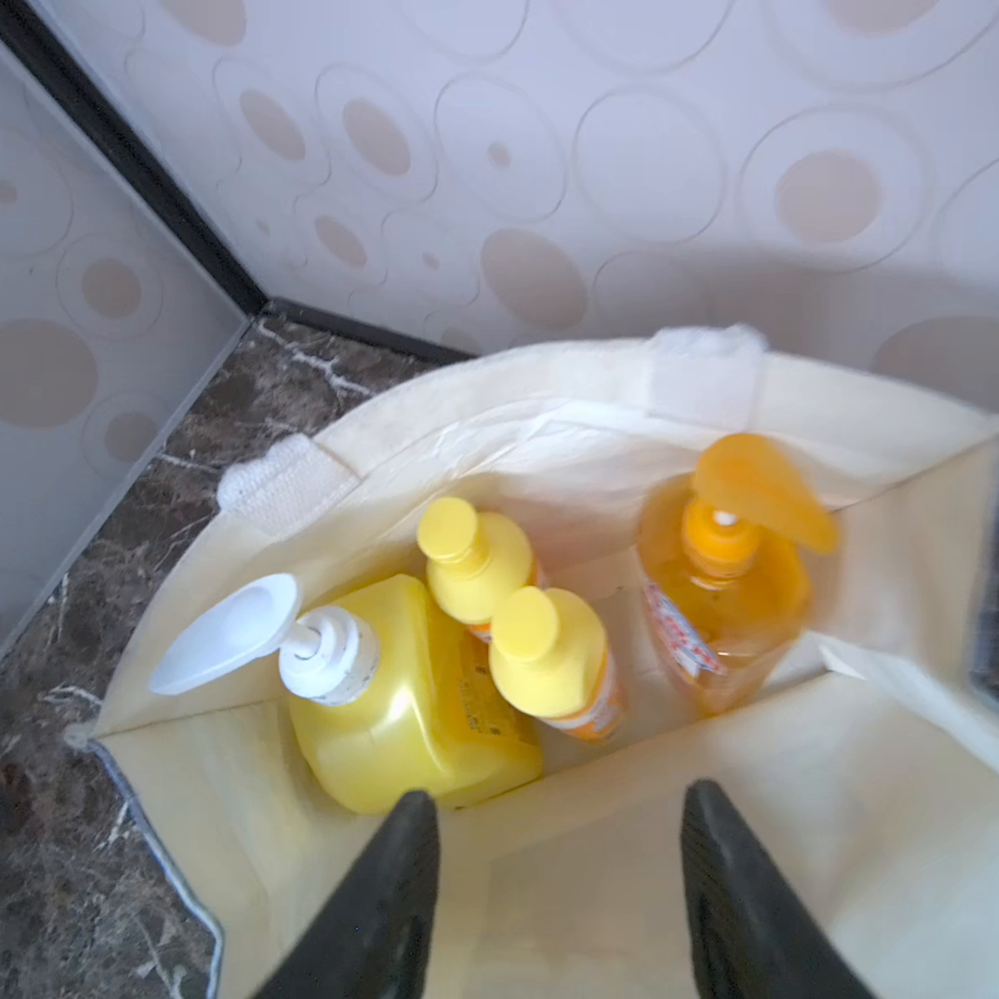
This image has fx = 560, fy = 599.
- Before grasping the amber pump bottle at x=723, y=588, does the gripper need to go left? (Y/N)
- N.
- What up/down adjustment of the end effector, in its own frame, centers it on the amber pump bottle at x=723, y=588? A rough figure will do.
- The up/down offset of the amber pump bottle at x=723, y=588 from the tool axis, in the gripper frame, is 6 cm down.
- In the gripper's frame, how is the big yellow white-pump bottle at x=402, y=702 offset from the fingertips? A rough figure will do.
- Move the gripper 7 cm left, 9 cm down and 11 cm forward.
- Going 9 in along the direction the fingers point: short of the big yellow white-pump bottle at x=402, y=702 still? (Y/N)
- N.
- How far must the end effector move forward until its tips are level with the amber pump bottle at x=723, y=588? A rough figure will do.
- Around 15 cm forward.
